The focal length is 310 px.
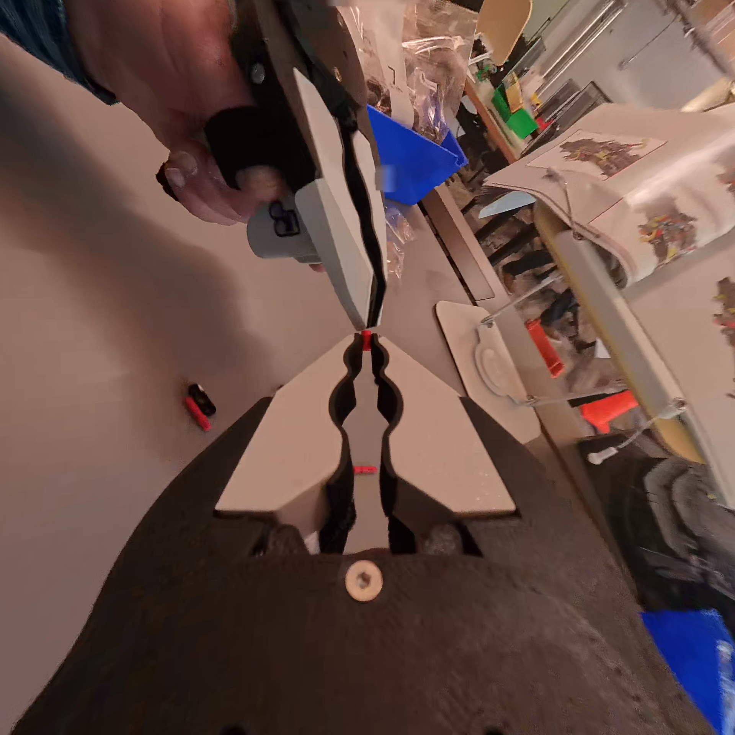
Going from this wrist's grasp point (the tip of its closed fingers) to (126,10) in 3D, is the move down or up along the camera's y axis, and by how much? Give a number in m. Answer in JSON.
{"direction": "up", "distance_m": 0.135}

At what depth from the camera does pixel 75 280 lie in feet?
0.616

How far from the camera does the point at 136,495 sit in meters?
0.166

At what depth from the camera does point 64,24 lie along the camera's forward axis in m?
0.142

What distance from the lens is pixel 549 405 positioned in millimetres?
554

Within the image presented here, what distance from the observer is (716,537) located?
1.372 ft

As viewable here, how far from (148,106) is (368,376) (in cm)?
23.5

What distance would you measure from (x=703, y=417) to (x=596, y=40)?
25.304 ft

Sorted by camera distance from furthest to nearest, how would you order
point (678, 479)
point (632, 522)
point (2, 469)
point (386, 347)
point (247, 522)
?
point (632, 522) > point (678, 479) > point (2, 469) > point (386, 347) > point (247, 522)

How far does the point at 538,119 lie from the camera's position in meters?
3.043

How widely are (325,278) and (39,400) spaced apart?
0.776ft

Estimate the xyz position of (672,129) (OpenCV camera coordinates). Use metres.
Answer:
(0.325, -0.253, 0.328)

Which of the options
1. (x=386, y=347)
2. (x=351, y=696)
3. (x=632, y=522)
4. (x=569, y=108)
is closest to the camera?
(x=351, y=696)

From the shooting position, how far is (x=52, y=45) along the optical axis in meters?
0.149

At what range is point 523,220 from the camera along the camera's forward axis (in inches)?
157.41

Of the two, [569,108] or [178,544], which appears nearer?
[178,544]

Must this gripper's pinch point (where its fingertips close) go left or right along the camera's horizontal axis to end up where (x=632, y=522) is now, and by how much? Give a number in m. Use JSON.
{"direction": "right", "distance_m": 0.419}

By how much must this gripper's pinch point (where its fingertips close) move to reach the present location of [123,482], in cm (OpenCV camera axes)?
(-13.1, 7.6, 1.2)

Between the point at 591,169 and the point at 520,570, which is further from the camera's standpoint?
the point at 591,169

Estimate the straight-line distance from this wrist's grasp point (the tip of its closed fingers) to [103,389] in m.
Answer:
0.155

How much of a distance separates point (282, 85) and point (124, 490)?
7.86 inches

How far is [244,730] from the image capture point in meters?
0.036

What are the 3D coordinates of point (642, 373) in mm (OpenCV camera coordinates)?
(273, 6, 306)

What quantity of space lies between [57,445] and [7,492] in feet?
0.080

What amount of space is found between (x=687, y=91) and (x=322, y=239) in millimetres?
7564

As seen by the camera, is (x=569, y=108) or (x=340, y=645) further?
(x=569, y=108)

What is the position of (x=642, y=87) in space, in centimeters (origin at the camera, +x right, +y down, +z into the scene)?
(424.3, -432.0, 475.7)
